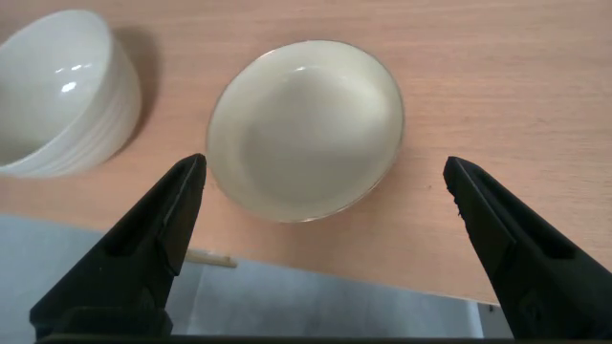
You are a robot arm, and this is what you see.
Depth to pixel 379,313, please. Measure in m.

Approximately 0.846 meters.

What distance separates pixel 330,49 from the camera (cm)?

Around 24.3 centimeters.

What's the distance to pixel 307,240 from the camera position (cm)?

22.1 centimeters, roughly.

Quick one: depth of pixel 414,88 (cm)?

The camera is 23.3 centimeters from pixel 414,88.

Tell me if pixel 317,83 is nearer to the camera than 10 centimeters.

no

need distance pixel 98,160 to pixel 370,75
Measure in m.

roughly 0.235 meters

